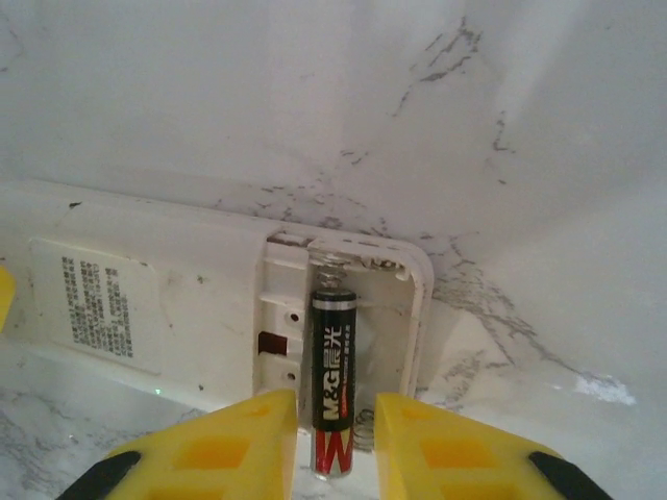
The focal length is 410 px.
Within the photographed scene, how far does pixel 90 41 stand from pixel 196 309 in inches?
3.02

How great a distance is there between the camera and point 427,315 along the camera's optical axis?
96 millimetres

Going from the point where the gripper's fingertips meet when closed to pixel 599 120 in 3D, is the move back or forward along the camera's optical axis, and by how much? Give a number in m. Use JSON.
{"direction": "back", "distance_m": 0.017}

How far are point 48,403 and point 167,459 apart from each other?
5.00 inches

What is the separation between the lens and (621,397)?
3.48 inches

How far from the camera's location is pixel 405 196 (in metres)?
0.09

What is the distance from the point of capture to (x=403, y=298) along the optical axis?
0.09 m

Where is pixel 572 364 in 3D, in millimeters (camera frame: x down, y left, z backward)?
(24, -53, -90)

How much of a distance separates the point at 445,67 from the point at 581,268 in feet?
0.16

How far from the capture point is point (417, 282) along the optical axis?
3.54 inches

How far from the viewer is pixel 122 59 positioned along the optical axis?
10.5cm

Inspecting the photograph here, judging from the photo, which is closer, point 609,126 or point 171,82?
point 609,126

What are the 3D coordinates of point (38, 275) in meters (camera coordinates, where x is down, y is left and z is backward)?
(0.006, 0.081, -0.111)

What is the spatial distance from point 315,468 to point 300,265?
51 millimetres

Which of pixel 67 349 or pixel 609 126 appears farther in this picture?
pixel 67 349

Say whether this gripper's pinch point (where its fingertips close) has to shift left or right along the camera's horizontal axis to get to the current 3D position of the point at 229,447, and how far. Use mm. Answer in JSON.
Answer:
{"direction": "left", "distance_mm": 18}

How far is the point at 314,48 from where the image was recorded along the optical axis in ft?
0.29

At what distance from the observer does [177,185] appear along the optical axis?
11.0cm

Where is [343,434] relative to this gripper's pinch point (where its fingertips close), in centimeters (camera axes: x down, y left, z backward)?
(0.7, -0.2, -0.3)

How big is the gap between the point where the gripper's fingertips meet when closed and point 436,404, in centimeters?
2.7

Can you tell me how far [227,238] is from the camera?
9.3 cm

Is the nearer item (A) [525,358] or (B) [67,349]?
(A) [525,358]

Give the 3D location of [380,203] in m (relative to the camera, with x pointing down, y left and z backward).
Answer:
(-0.011, -0.011, -0.094)

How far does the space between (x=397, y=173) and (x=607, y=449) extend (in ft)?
0.26
